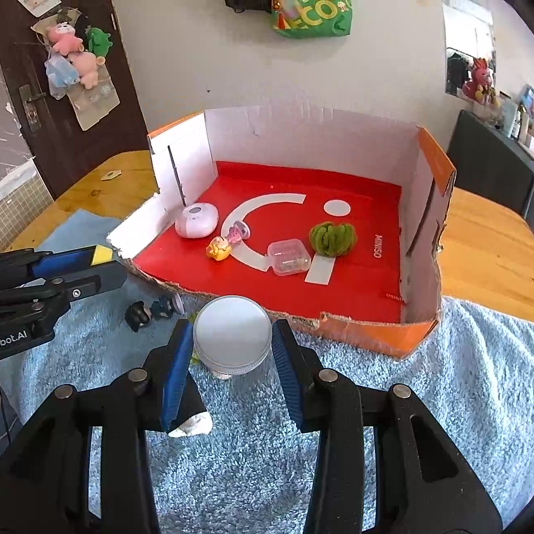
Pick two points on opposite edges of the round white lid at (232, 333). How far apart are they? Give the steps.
True size: about 3.9 cm
Edges: (232, 295), (232, 374)
Size in pixels = 374 - 295 = 79 px
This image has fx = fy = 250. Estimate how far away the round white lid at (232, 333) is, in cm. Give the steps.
Depth = focal length * true size / size in pixels = 250 * 3.9 / 79 = 12.3 cm
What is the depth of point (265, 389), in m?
0.155
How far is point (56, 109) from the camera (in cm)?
88.1
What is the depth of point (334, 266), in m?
0.213
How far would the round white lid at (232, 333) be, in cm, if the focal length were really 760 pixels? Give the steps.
Depth = focal length * true size / size in pixels = 760 * 3.9 / 79 = 37.5 cm
